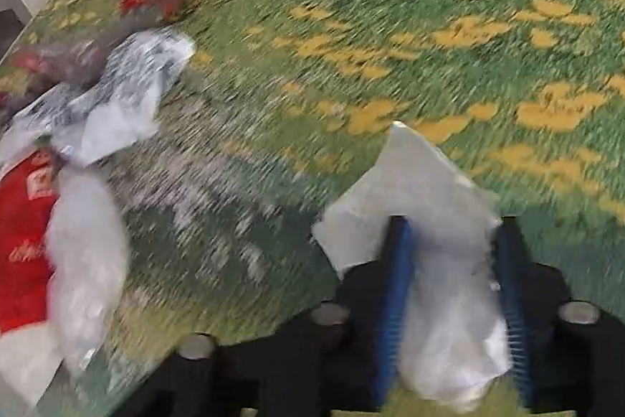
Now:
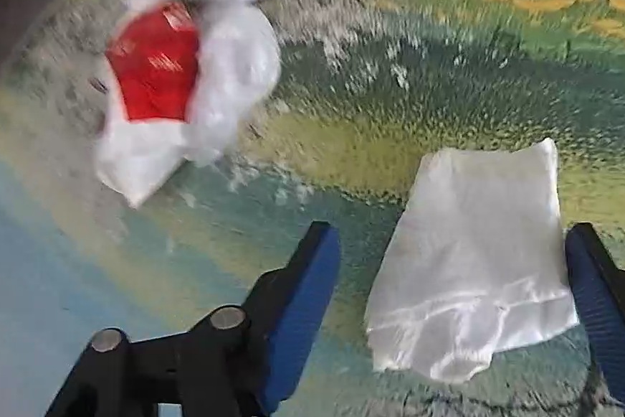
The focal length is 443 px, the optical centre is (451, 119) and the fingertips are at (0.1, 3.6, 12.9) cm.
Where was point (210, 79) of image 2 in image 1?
[58, 280]
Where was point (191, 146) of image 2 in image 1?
[63, 351]
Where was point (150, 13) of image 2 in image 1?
[15, 177]
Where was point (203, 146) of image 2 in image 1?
[73, 351]
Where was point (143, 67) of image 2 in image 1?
[6, 262]
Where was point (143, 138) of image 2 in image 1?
[18, 350]
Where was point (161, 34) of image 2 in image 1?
[23, 211]
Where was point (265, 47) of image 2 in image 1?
[105, 238]
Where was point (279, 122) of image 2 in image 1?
[140, 318]
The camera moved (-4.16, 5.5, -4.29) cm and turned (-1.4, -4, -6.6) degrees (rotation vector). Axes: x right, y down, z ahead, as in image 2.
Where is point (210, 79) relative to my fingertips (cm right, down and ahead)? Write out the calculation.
In image 1: (58, 280)
Lens distortion: too large to triangulate
Depth by eye: about 15.5 cm
Right of the camera: about -9.5 cm
Down from the camera: about -1.6 cm
From the fingertips = (right, down, depth) - fingertips = (-9.5, -1.6, 15.5) - (0.1, 3.6, 12.9) = (-9.6, -5.2, 2.6) cm
Would closing now pinch that exact spot? no
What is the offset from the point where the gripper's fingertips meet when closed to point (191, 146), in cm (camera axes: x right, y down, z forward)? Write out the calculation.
In image 1: (63, 351)
Lens distortion: too large to triangulate
Depth by eye: about 15.2 cm
Right of the camera: about -10.2 cm
Down from the camera: about 1.0 cm
From the fingertips = (right, down, depth) - fingertips = (-10.2, 1.0, 15.2) - (0.1, 3.6, 12.9) = (-10.3, -2.6, 2.3) cm
Would closing now pinch that exact spot? no
